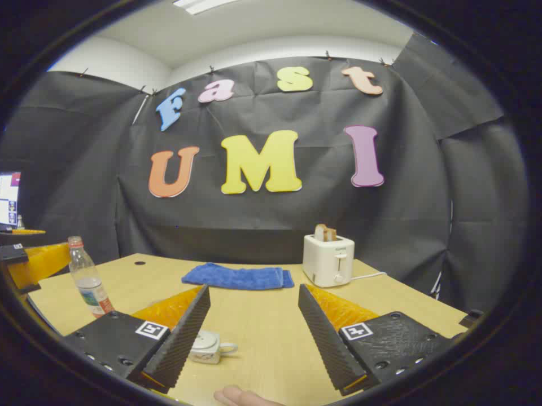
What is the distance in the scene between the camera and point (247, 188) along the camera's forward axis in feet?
2.697

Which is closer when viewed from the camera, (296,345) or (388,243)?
(296,345)

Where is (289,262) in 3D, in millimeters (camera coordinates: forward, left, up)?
(784, -89, -295)

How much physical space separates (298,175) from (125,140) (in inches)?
41.64

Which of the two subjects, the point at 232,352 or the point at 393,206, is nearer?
the point at 232,352

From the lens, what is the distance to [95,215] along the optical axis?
68.1 cm

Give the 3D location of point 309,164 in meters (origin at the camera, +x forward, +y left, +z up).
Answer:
(0.774, -0.167, 0.190)

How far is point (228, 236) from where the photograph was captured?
816 millimetres

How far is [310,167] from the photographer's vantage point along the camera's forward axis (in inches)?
30.41

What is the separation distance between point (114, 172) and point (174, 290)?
2.928 ft

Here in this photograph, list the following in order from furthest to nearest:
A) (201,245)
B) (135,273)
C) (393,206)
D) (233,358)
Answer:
(201,245) > (393,206) > (135,273) > (233,358)

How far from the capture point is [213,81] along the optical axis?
35.38 inches

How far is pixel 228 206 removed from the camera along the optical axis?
0.826m

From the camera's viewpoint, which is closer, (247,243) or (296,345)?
(296,345)

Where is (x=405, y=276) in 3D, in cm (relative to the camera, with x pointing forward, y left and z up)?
(65.6, -66.7, -37.2)

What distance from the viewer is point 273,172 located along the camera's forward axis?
2.621 ft

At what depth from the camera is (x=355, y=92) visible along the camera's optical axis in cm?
71.6

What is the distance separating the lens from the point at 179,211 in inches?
33.49

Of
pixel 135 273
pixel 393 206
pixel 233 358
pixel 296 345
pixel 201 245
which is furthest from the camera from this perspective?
pixel 201 245

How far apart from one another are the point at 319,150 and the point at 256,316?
730 millimetres

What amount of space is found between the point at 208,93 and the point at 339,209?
102.6 centimetres

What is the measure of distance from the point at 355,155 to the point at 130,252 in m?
1.343

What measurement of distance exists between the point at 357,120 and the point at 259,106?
0.478 metres
